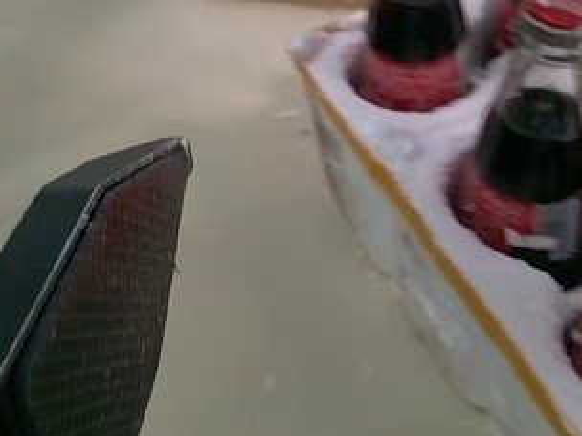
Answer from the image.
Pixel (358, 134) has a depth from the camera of 324 mm.
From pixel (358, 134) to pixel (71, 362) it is 265 mm.
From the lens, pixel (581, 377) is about 241 mm away.
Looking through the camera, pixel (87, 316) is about 71 mm away.
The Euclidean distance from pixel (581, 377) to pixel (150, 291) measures 192 mm.
